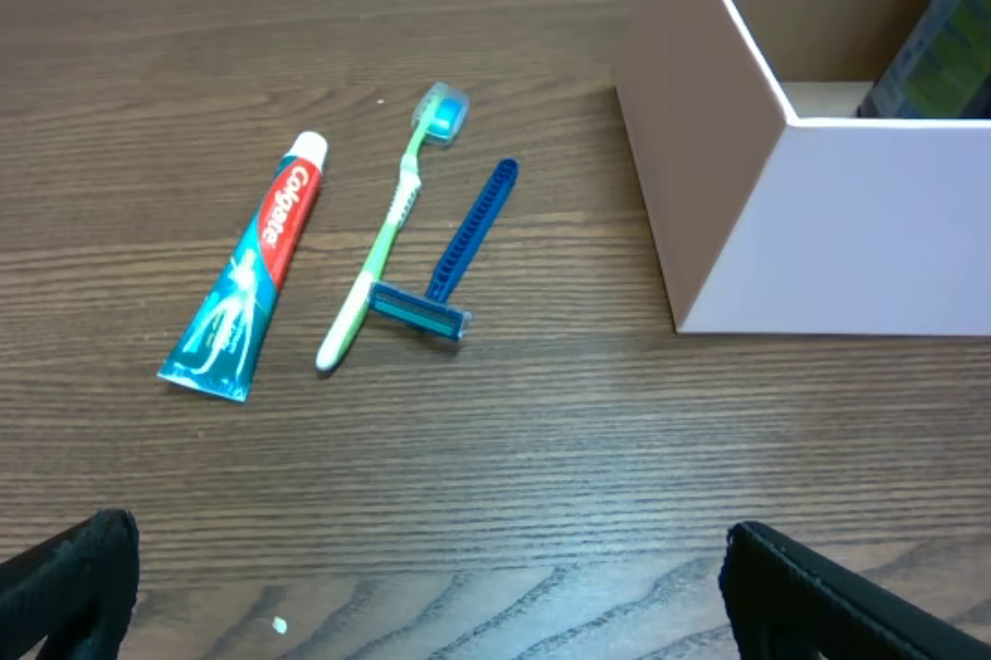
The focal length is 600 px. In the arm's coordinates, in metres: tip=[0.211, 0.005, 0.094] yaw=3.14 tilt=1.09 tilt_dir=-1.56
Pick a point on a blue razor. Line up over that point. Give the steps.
Blue razor: at (423, 310)
Where the gripper would land: (438, 648)
Gap right in the picture ≈ -0.007 m
Gap up in the picture ≈ 0.120 m
Picture right, in the arm's axes = (cos(yaw), sin(yaw)) = (cos(3.14), sin(3.14)) = (-1.000, 0.002)
Picture up, in the arm's axes = (-sin(yaw), cos(yaw)) = (-0.002, -1.000)
Move = gap right × picture right + gap up × picture up = -0.007 × (-1.000, 0.002) + 0.120 × (-0.002, -1.000) = (0.007, -0.120) m
New position = tip + move = (0.211, 0.005) + (0.007, -0.120) = (0.218, -0.115) m
Distance to move = √(0.007² + (-0.120)²) = 0.120 m
Lined up before the move (within 0.02 m)? 0.120 ≥ 0.02, so no
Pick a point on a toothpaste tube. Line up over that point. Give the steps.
Toothpaste tube: at (210, 363)
Where the gripper would land: (438, 648)
Gap right in the picture ≈ -0.090 m
Gap up in the picture ≈ 0.098 m
Picture right, in the arm's axes = (cos(yaw), sin(yaw)) = (cos(3.14), sin(3.14)) = (-1.000, 0.002)
Picture up, in the arm's axes = (-sin(yaw), cos(yaw)) = (-0.002, -1.000)
Move = gap right × picture right + gap up × picture up = -0.090 × (-1.000, 0.002) + 0.098 × (-0.002, -1.000) = (0.090, -0.098) m
New position = tip + move = (0.211, 0.005) + (0.090, -0.098) = (0.301, -0.093) m
Distance to move = √(0.090² + (-0.098)²) = 0.133 m
Lined up before the move (within 0.02 m)? 0.133 ≥ 0.02, so no
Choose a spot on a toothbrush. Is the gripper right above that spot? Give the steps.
Toothbrush: at (443, 109)
Where the gripper would land: (438, 648)
Gap right in the picture ≈ 0.002 m
Gap up in the picture ≈ 0.265 m
Picture right, in the arm's axes = (cos(yaw), sin(yaw)) = (cos(3.14), sin(3.14)) = (-1.000, 0.002)
Picture up, in the arm's axes = (-sin(yaw), cos(yaw)) = (-0.002, -1.000)
Move = gap right × picture right + gap up × picture up = 0.002 × (-1.000, 0.002) + 0.265 × (-0.002, -1.000) = (-0.003, -0.265) m
New position = tip + move = (0.211, 0.005) + (-0.003, -0.265) = (0.208, -0.260) m
Distance to move = √((-0.003)² + (-0.265)²) = 0.265 m
Lined up (within 0.02 m)? 0.265 ≥ 0.02, so no
